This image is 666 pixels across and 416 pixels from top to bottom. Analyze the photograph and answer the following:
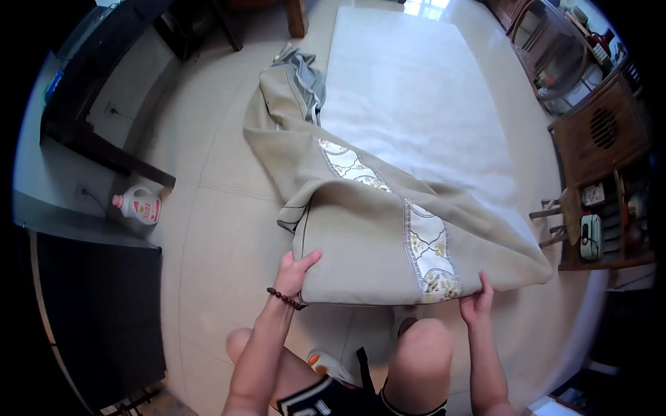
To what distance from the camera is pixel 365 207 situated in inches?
19.16

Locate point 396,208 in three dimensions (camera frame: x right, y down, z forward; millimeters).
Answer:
(130, 13, 466)

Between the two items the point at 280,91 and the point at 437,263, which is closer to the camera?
the point at 437,263

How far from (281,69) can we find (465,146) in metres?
0.933

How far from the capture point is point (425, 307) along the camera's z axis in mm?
636

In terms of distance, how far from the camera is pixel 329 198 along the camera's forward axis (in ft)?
1.622

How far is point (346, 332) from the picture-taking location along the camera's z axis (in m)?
0.694

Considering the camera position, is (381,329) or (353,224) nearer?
(353,224)

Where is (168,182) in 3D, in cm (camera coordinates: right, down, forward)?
(-86.9, -10.8, 83.1)

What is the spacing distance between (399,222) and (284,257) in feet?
0.872

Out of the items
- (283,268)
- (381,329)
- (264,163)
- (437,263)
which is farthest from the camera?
(264,163)

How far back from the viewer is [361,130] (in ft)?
2.674

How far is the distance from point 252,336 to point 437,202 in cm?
54.1

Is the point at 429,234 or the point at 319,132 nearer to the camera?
the point at 429,234

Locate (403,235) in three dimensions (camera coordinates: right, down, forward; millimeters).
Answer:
(148, 73, 468)

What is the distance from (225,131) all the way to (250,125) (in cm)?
15.2

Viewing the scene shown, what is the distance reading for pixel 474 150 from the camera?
0.788 metres

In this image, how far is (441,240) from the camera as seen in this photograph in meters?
0.456

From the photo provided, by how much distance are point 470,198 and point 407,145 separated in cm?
34.6

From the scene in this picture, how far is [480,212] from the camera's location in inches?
20.90

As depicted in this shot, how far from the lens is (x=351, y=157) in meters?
0.656

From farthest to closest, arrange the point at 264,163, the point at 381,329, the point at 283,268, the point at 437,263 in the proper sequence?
the point at 264,163, the point at 381,329, the point at 437,263, the point at 283,268

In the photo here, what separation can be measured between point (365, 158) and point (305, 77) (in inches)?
22.42
